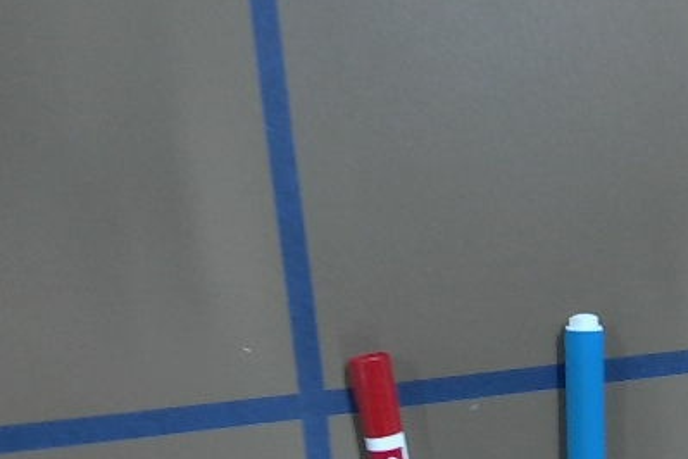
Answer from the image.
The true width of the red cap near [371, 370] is 16 mm.
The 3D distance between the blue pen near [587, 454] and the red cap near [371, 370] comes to 94 mm.
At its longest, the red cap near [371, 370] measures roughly 32 mm.
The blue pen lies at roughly 323 mm from the camera.
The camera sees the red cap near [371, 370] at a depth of 304 mm.
